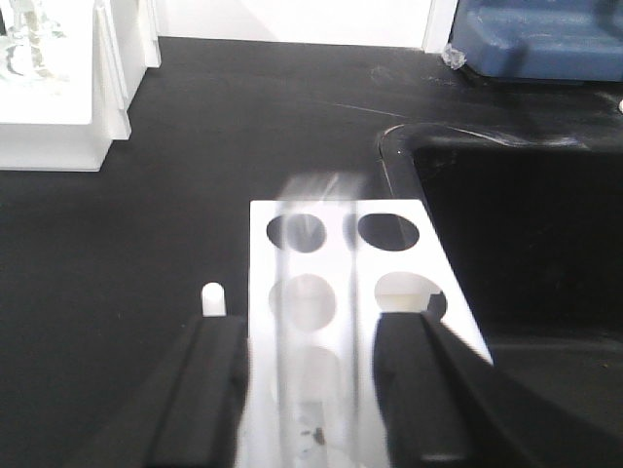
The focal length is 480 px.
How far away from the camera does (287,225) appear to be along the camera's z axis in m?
0.179

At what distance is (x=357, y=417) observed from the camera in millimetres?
152

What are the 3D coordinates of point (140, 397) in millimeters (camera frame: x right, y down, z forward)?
(-29, 30, 84)

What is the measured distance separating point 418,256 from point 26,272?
0.755 ft

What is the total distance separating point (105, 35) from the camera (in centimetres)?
32.7

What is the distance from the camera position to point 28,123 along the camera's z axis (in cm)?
30.4

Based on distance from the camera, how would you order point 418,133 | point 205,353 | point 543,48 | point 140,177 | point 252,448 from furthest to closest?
point 543,48 > point 418,133 > point 140,177 > point 252,448 > point 205,353

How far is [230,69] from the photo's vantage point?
0.502 m

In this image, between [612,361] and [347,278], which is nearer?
[347,278]

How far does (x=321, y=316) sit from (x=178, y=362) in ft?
0.211

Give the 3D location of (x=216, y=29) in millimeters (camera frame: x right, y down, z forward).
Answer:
(-107, -219, 556)

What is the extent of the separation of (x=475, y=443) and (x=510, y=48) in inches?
18.27

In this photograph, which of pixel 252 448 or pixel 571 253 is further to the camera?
pixel 571 253

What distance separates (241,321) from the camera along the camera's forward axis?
0.107 m

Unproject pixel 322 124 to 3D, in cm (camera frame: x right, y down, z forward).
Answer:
(1.1, -8.5, 42.7)

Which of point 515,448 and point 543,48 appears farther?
point 543,48

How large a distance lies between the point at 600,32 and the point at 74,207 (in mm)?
524

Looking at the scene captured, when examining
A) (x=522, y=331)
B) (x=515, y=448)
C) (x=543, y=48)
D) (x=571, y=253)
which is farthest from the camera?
(x=522, y=331)

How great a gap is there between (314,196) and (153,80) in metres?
0.232

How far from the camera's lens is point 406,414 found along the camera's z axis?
0.082 meters

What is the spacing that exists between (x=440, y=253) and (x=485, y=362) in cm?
8.4

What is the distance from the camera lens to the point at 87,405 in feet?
0.728

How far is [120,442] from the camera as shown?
2.86 inches
